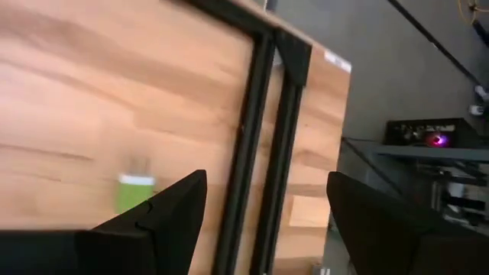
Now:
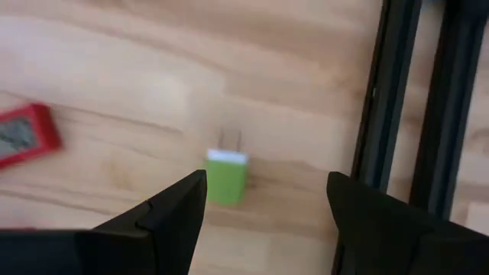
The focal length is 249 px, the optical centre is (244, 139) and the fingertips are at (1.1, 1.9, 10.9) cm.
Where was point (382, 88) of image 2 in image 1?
[247, 125]
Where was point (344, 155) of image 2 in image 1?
[222, 172]
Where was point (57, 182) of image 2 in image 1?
out of view
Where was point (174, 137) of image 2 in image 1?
[88, 165]
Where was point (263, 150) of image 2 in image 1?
[164, 171]
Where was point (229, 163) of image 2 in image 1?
[138, 185]
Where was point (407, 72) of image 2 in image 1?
[262, 113]
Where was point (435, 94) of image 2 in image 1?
[277, 129]
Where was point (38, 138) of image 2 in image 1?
out of view
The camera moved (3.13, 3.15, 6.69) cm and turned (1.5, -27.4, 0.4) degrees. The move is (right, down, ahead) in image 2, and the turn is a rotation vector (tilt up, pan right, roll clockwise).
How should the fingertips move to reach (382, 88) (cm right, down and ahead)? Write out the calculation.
Same point in image 1: (247, 125)
Lens distortion: small
Corrected for the turn = (247, 125) rotated by (-1.5, 27.4, -0.4) degrees = (377, 130)
Parallax in y = 130 - 88 = 42 px
Pixels from centre = 130 - 139 = -9 px
Depth = (focal length * move down - pixels from centre * move ahead) / parallax = (249 * 3.15 - (-9) * 6.69) / 42 = (784.35 - (-60.21)) / 42 = 844.56 / 42 = 20.1 cm
Right of the camera: about 11.3 cm
Down from the camera: about -4.1 cm
Offset = (right, down, depth) - fingertips = (11.3, -4.1, 20.1) - (1.1, 1.9, 10.9) = (10.2, -6.0, 9.2) cm
Between the fingers? no
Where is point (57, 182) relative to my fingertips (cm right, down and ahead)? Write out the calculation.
Same point in image 1: out of view, so can't triangulate
Depth by eye: about 18.4 cm
Right of the camera: about -14.0 cm
Down from the camera: about 3.3 cm
Offset = (right, down, depth) - fingertips = (-14.0, 3.3, 18.4) - (1.1, 1.9, 10.9) = (-15.1, 1.4, 7.5) cm
Between the fingers? no
